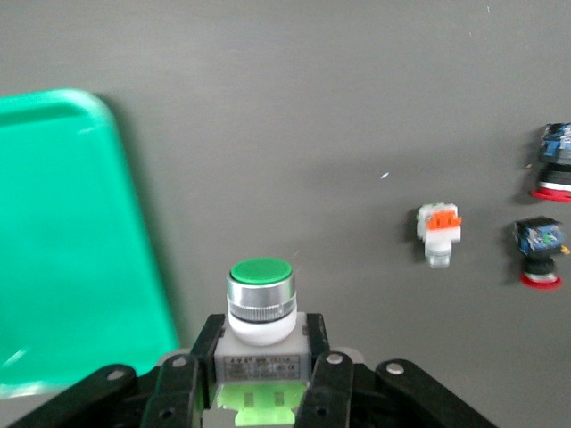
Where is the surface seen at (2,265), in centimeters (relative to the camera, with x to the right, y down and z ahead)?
(-33.2, 5.5, 39.8)

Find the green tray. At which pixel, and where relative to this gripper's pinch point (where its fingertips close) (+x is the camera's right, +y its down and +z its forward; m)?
(71, 240), offset (-0.234, -0.037, 0.223)

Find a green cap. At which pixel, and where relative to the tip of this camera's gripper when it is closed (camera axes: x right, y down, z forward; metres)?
[261, 271], offset (-0.001, -0.040, -0.021)

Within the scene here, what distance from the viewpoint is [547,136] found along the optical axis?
0.349 meters

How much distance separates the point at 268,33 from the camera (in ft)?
1.064

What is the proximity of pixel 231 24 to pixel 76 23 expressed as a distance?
14.5 cm

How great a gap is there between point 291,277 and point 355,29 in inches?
11.00

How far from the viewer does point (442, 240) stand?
36.1cm

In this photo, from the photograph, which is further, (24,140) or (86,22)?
(24,140)

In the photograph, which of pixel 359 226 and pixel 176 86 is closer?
pixel 176 86

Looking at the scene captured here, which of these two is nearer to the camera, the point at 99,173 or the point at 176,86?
the point at 176,86

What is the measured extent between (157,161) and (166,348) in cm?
21.6

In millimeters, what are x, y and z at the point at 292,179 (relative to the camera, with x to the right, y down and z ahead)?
(4, -41, 369)

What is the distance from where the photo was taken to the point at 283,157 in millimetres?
361

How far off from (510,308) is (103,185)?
0.496 metres

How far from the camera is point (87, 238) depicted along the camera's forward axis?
387mm

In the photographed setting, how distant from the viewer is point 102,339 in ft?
1.413

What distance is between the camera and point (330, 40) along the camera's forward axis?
0.326 meters

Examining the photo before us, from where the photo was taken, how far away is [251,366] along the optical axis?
0.134m
